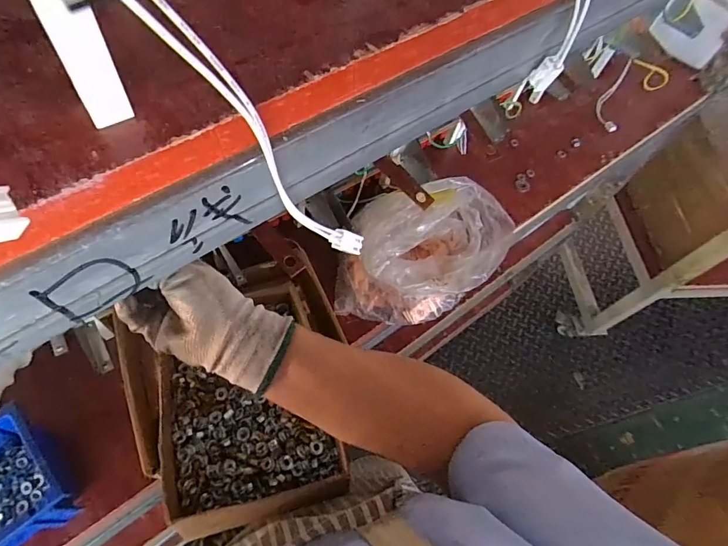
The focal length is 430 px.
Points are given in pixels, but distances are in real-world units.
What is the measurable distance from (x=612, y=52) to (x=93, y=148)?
34.78 inches

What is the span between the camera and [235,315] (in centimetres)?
31.5

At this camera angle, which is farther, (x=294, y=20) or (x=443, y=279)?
(x=443, y=279)

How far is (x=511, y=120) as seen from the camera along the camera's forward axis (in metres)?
0.74

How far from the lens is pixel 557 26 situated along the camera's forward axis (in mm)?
199

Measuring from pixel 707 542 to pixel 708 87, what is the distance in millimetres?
881

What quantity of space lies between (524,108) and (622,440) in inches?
50.53

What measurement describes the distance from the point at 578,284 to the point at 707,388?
602 millimetres

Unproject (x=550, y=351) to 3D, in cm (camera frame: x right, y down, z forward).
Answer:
(66.3, 28.2, 161.7)

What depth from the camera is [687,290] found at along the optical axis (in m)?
1.29

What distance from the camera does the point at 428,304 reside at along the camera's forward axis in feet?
1.71

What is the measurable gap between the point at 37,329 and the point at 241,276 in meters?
0.33

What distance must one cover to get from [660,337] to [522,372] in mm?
558

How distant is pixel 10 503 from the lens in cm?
36.7

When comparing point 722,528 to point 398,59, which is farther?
point 722,528

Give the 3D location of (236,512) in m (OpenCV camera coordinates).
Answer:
(-0.097, 0.182, 0.323)

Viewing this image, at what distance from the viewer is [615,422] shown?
153.5 centimetres

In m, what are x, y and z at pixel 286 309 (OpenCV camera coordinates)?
(-0.086, 0.040, 0.476)

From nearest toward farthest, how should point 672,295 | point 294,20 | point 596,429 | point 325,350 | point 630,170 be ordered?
point 294,20 < point 325,350 < point 630,170 < point 672,295 < point 596,429

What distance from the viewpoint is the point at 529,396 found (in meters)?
1.55

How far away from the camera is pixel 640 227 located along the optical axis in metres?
1.30

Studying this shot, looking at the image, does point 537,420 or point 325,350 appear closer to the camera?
point 325,350

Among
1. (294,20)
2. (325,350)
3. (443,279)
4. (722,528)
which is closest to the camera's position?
(294,20)
